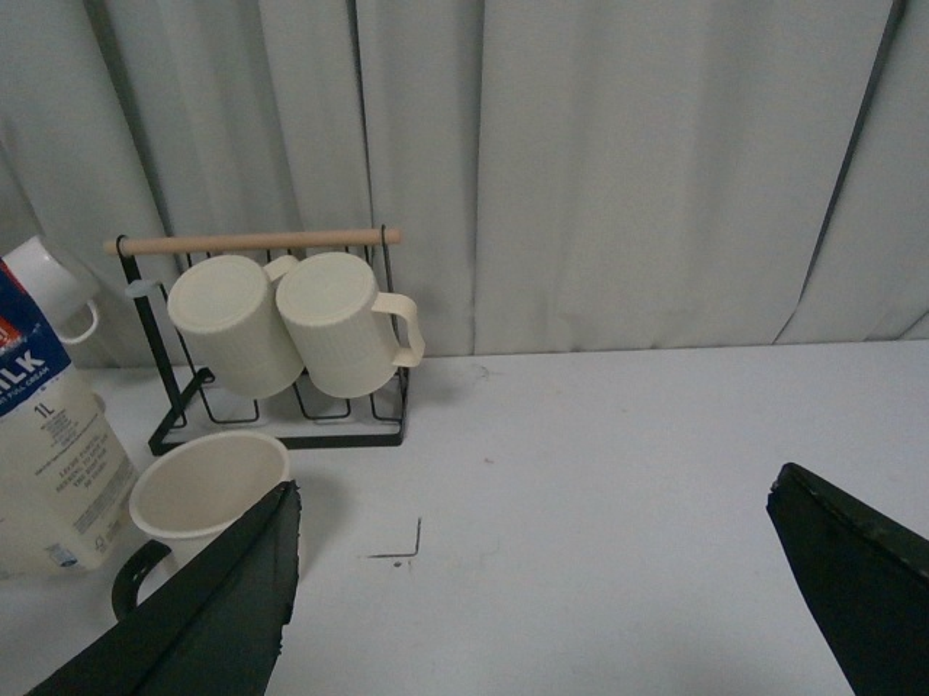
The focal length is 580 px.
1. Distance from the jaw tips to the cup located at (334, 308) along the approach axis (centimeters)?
29.7
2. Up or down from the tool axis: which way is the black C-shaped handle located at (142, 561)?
down
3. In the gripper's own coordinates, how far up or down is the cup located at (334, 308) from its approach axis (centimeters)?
10.7 down
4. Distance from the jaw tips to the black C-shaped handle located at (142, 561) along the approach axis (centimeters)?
14.0
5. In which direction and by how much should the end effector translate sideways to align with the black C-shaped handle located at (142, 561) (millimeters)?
187 to the left
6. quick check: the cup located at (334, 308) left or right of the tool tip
left
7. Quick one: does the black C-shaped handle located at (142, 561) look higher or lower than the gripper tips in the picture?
lower
